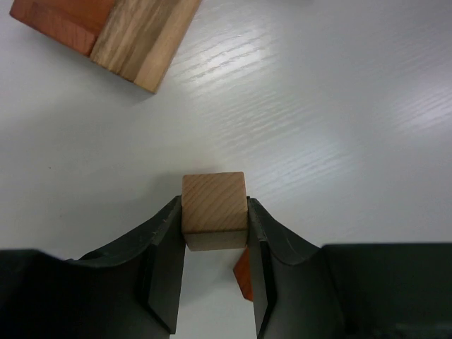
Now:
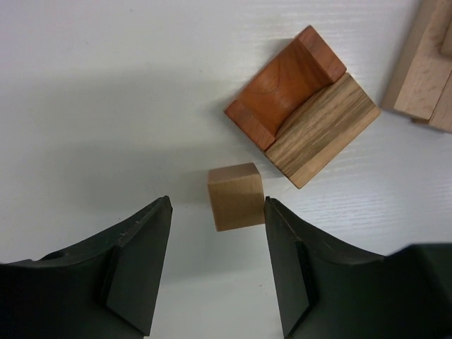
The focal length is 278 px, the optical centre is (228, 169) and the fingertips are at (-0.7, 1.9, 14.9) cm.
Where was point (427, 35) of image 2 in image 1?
out of view
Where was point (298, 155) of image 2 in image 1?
[133, 50]
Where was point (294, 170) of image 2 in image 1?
[136, 70]
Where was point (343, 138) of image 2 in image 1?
[180, 12]
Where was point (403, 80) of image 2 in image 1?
out of view
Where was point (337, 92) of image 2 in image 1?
out of view
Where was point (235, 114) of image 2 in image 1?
[25, 12]
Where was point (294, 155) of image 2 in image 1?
[127, 51]
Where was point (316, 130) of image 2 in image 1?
[141, 10]
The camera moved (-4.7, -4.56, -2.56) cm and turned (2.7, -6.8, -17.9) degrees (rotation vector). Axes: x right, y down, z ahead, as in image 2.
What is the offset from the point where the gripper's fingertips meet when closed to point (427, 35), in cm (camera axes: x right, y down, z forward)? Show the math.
Same point in image 1: out of view, so can't triangulate
Depth by eye ≈ 15.1 cm
Right of the camera ≈ 11.0 cm
Down from the camera ≈ -7.4 cm
From the fingertips = (right, down, depth) − fingertips = (11.0, -7.4, 15.1) − (-0.7, 1.9, 14.9) = (11.7, -9.3, 0.2) cm
Would the fingertips close on that exact spot? no
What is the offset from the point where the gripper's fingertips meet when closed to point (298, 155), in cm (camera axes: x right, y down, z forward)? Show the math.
Same point in image 1: (133, 50)
Lens distortion: small
With the camera's turn undone = (133, 50) rotated by (-2.7, 6.8, 17.9) degrees = (206, 50)
Disparity in y = 50 − 155 = -105 px
Pixels from centre = 50 − 169 = -119 px
Depth = (focal length × move down − pixels from centre × move ahead) / disparity = (278 × (-4.56) − (-119) × (-2.56)) / (-105) = (-1267.68 − 304.64) / (-105) = -1572.32 / (-105) = 15.0 cm
Right of the camera = (x − centre x) × depth / focal length = (298 − 228) × 15.0 / 278 = 3.8 cm
Down from the camera = (y − centre y) × depth / focal length = (155 − 169) × 15.0 / 278 = -0.8 cm
From the fingertips = (right, down, depth) − fingertips = (3.8, -0.8, 15.0) − (-0.7, 1.9, 14.9) = (4.5, -2.7, 0.1) cm
Would the fingertips close on that exact spot? no
